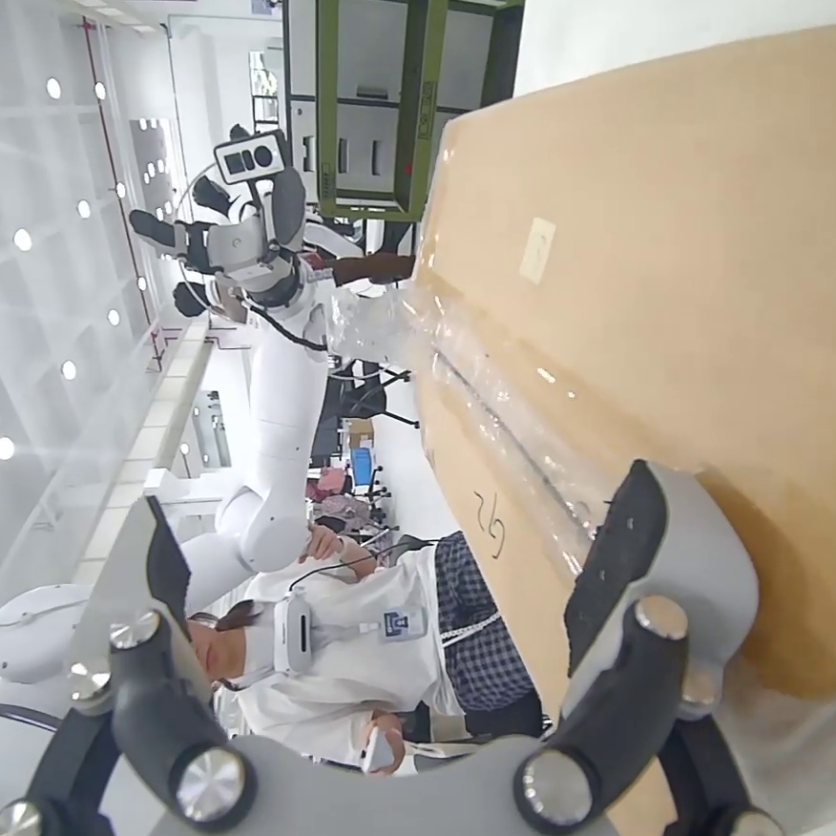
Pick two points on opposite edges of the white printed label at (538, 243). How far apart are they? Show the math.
Real size ≈ 2.1 cm
Edge pixels: (529, 280), (545, 220)
Size in pixels = sqrt((545 - 529)^2 + (280 - 220)^2) = 62 px
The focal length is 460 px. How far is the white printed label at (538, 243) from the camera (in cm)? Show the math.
Distance = focal length * real size / size in pixels = 460 * 2.1 / 62 = 15.6 cm
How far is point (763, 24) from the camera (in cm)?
21.1
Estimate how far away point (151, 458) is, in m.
5.799
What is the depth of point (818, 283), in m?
0.070
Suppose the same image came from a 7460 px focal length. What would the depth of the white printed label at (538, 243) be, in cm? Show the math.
Distance = focal length * real size / size in pixels = 7460 * 2.1 / 62 = 252.7 cm
